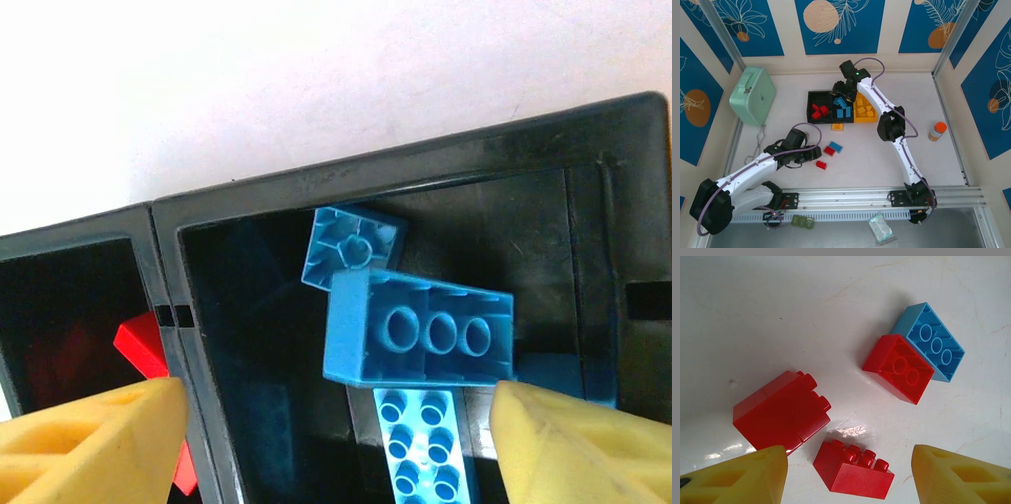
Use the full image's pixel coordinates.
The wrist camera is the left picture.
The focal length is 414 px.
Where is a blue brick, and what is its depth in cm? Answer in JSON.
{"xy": [420, 336], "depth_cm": 12.9}
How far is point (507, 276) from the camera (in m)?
0.152
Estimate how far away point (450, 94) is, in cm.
15.0
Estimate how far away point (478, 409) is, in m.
0.164
